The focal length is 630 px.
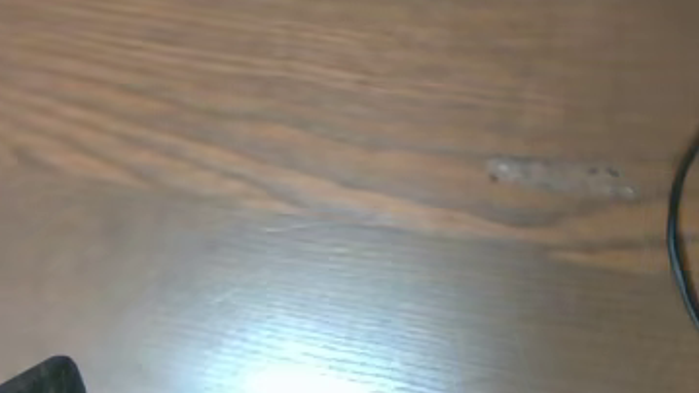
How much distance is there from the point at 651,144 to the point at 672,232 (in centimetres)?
5.0

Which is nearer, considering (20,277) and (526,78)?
(526,78)

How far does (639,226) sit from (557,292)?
0.058 m

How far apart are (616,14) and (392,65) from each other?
12.9 centimetres

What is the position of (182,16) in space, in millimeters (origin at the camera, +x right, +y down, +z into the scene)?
(-104, -113, 398)

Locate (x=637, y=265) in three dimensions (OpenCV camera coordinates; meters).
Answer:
(0.160, 0.038, 0.343)

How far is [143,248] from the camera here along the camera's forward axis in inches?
16.11

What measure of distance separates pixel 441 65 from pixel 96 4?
0.225 metres

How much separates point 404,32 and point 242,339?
0.211 meters

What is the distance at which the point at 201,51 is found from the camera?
0.396 meters

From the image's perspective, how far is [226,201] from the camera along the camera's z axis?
0.395 meters

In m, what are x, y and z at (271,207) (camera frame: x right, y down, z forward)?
(-0.047, 0.006, 0.389)

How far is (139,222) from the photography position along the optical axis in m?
0.409

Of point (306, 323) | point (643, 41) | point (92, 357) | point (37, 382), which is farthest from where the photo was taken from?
point (92, 357)

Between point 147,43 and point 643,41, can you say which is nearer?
point 643,41

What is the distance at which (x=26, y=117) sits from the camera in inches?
16.70

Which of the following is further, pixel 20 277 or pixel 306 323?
pixel 20 277

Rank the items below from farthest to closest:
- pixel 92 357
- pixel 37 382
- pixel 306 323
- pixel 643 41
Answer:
1. pixel 92 357
2. pixel 306 323
3. pixel 643 41
4. pixel 37 382

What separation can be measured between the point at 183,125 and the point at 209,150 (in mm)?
23

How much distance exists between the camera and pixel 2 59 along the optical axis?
427 mm

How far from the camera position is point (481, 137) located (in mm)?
359

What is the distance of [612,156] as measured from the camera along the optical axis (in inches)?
13.53

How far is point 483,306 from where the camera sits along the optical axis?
0.363m
